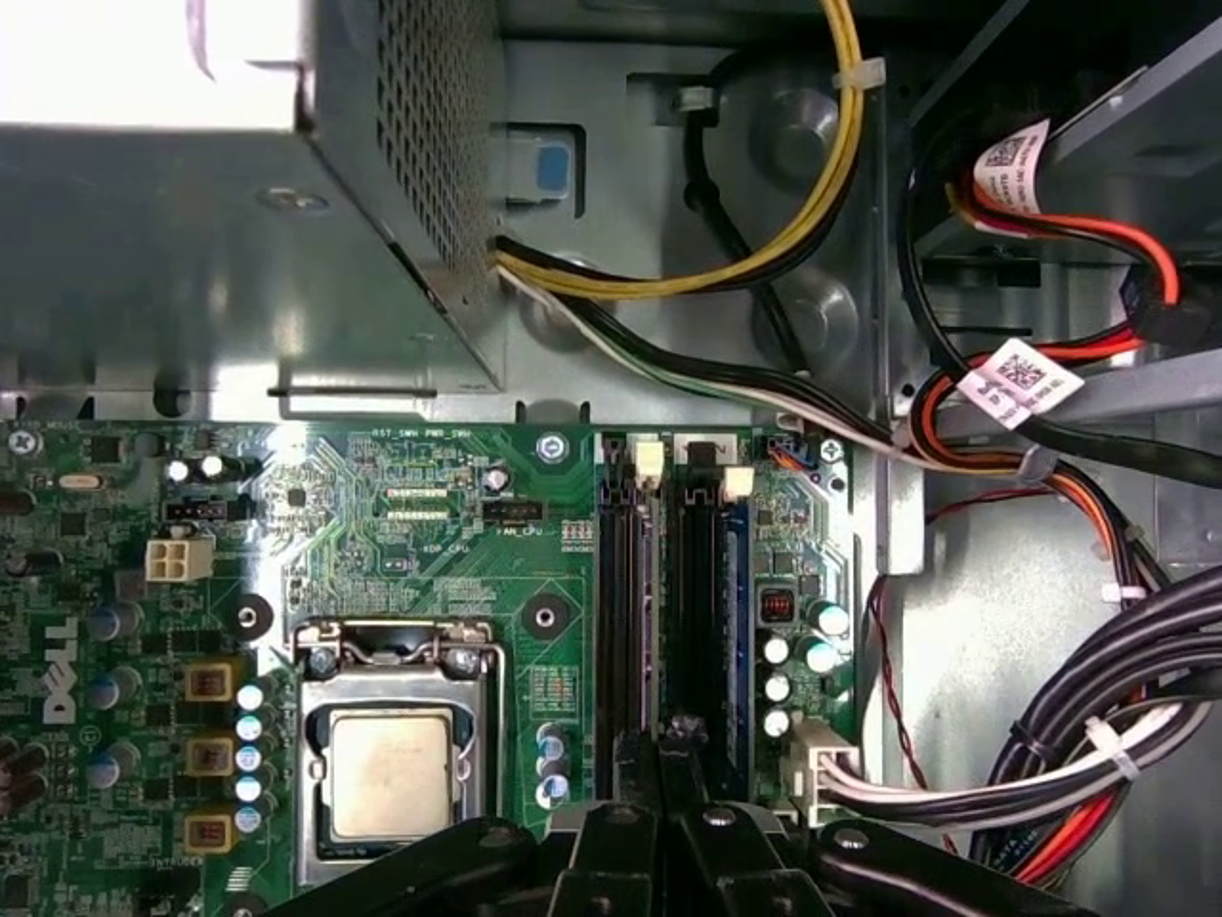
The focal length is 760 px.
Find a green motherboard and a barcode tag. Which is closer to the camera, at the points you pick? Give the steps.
Green motherboard: pixel (256, 619), depth ≈ 19.1 cm
Barcode tag: pixel (1003, 172), depth ≈ 14.5 cm
Compare the depths: 14.5 < 19.1
Answer: barcode tag
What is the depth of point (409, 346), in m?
0.138
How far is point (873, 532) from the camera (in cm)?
20.9
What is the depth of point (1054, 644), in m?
0.219
